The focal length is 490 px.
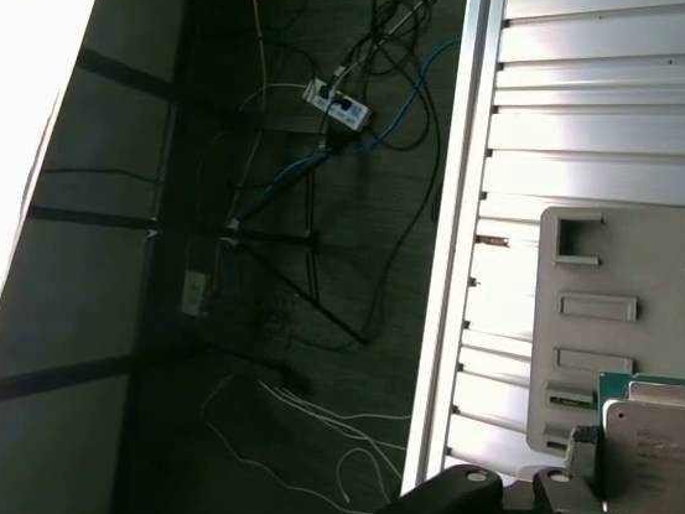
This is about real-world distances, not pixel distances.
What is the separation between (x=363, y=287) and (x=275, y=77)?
602 mm

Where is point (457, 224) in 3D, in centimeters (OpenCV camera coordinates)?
(8.8, -2.5, 37.5)

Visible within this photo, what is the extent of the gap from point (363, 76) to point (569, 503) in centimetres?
117.4

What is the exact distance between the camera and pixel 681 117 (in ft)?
1.035

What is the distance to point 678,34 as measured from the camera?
1.046 feet

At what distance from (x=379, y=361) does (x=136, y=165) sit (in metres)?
0.950

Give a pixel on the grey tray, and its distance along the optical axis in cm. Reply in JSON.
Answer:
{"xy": [602, 318], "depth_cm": 32.2}

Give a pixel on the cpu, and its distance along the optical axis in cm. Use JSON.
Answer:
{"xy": [681, 458], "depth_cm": 11.6}

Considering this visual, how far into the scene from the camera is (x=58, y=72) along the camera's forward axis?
27.8cm

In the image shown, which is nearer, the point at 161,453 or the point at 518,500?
the point at 518,500

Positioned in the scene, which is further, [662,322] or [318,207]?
[318,207]

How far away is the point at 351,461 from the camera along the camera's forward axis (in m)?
1.162

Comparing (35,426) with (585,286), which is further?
(35,426)

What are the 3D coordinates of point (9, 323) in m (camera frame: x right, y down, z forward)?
(-0.833, 0.167, 1.232)

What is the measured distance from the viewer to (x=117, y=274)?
149.6 cm

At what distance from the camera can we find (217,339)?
1.343 metres

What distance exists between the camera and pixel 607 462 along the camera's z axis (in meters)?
0.122

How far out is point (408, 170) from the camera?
3.639 feet

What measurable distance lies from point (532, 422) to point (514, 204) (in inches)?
6.08
